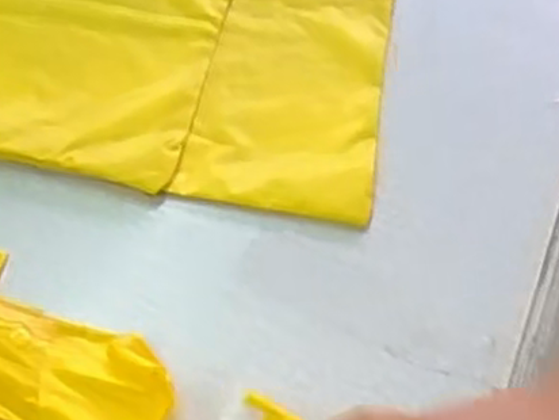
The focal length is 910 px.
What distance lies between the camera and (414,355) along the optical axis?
0.535m

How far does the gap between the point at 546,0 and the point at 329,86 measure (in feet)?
0.734

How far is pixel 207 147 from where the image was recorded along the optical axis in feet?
2.030

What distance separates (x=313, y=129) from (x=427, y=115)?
87mm

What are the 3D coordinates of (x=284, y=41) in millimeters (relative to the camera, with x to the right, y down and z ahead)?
(4, -131, 709)

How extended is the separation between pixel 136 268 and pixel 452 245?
0.200m

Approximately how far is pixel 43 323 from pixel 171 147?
15.1 cm

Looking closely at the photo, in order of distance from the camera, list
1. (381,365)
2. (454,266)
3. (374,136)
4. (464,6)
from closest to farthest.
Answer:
1. (381,365)
2. (454,266)
3. (374,136)
4. (464,6)

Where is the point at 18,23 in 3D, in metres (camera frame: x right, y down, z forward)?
(-0.203, -0.145, 0.684)

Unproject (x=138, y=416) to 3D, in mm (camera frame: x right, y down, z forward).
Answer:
(-71, 104, 458)

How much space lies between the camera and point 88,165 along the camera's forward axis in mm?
589

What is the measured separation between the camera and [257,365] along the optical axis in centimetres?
52.1

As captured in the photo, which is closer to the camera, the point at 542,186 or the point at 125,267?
the point at 125,267

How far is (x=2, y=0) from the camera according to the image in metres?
0.695

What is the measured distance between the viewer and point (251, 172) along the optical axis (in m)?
0.606

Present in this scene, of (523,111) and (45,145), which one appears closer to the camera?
(45,145)

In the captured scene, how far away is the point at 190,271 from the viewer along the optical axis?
1.840ft

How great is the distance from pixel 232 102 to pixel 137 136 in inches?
3.17

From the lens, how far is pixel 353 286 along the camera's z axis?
0.563 metres

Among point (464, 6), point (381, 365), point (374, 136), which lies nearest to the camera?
point (381, 365)

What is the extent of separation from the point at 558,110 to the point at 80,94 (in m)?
0.346

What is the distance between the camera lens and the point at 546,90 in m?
0.704

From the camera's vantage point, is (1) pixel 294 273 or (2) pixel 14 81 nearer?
(1) pixel 294 273
